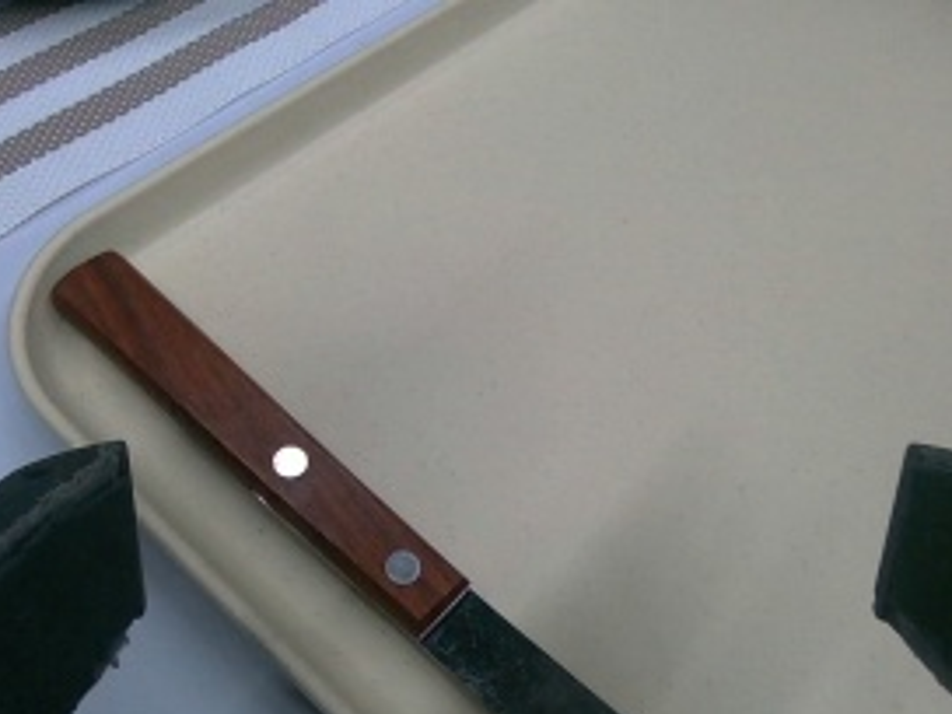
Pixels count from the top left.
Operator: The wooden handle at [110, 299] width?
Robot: Best guess: 0.5 inches.
